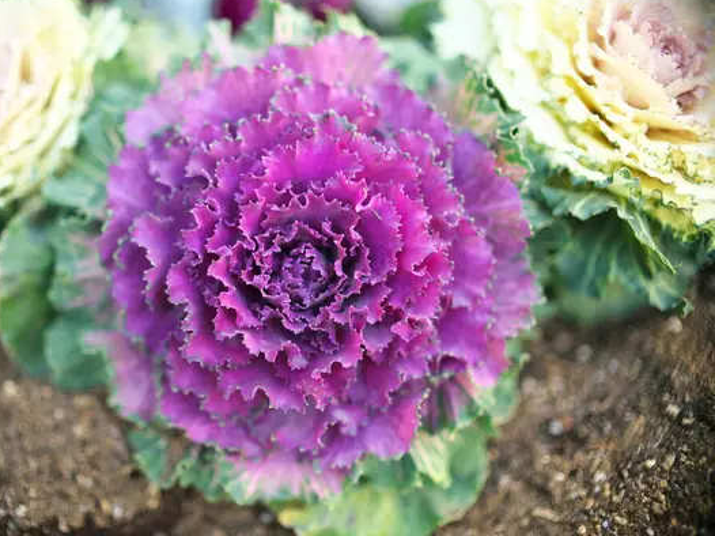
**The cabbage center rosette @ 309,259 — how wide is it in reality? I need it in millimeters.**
187 millimeters

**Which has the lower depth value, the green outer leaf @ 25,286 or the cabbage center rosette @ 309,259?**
the cabbage center rosette

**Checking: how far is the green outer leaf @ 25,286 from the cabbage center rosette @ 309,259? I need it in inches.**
7.5 inches

